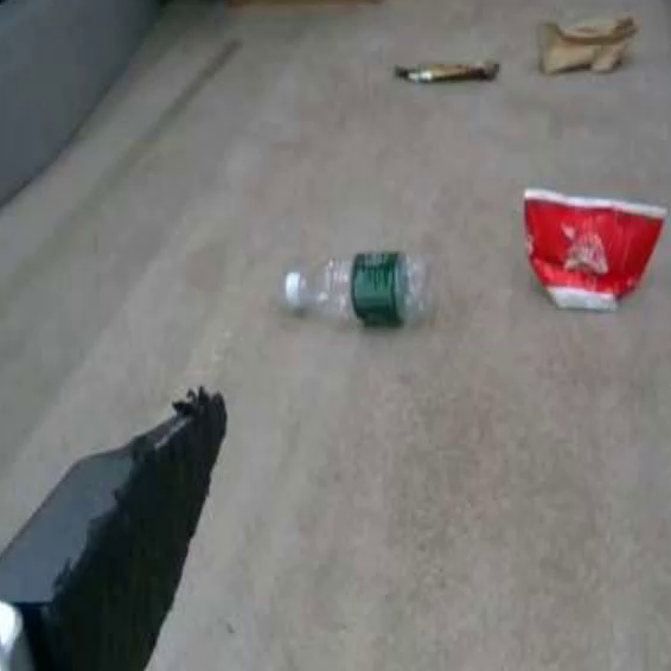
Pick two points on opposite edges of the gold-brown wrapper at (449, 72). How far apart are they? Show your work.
Actual size ~ 20.3 cm
Edge pixels: (395, 75), (499, 70)
Apparent size = sqrt((499 - 395)**2 + (75 - 70)**2) = 104 px
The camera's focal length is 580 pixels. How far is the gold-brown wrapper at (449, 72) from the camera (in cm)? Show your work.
Distance = focal length * actual size / apparent size = 580 * 20.3 / 104 = 113.2 cm
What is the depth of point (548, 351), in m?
0.653
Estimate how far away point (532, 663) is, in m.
0.448
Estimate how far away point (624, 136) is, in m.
0.937
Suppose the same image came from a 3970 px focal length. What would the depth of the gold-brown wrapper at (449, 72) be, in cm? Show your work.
Distance = focal length * actual size / apparent size = 3970 * 20.3 / 104 = 774.9 cm
